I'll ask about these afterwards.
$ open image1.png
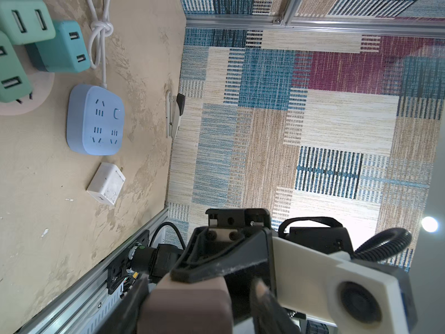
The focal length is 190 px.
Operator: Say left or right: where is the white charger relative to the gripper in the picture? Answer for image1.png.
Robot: left
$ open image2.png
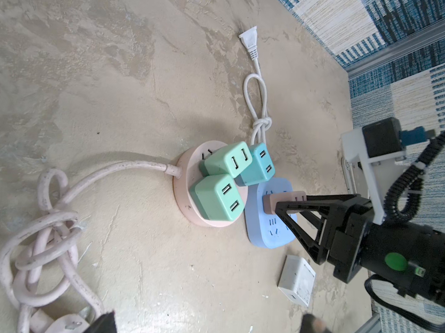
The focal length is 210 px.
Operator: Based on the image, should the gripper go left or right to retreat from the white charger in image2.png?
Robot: left
